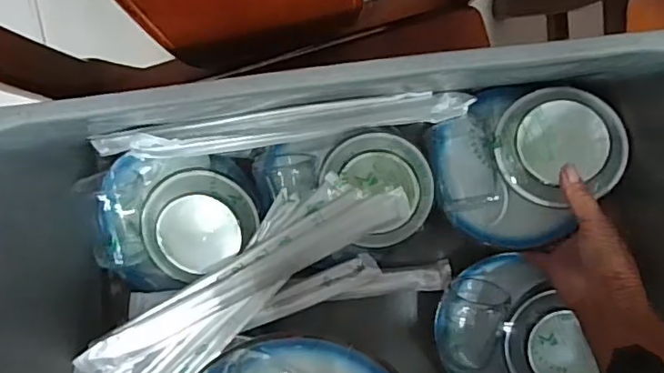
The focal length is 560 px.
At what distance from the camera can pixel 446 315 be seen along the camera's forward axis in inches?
22.00

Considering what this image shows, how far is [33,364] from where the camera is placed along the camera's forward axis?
16.88 inches

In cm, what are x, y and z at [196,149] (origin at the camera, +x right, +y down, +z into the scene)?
(-12.4, -3.4, 51.8)

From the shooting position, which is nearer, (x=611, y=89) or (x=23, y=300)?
(x=23, y=300)

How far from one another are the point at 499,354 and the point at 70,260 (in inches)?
15.98

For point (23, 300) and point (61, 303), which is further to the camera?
point (61, 303)

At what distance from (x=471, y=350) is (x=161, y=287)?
310 millimetres

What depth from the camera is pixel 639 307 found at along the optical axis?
0.41 meters

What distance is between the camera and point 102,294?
1.816 feet

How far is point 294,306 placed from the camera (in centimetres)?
52.9

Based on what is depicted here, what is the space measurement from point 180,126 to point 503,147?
0.944 ft

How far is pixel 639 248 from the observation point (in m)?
0.48

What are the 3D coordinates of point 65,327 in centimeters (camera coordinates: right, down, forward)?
(-23.0, 12.2, 48.6)

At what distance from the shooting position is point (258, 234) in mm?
500

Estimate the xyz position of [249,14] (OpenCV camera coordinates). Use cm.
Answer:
(-5.2, -10.9, 35.6)

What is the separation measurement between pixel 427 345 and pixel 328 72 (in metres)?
0.36

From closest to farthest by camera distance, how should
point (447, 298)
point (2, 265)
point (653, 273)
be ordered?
point (2, 265), point (653, 273), point (447, 298)

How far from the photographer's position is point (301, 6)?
36.1 cm

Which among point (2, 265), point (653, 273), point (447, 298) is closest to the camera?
point (2, 265)

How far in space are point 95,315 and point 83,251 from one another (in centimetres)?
6.9

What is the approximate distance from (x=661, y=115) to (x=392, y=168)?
0.22 metres

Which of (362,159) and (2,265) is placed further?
(362,159)

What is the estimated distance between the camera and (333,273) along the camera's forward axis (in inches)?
20.95
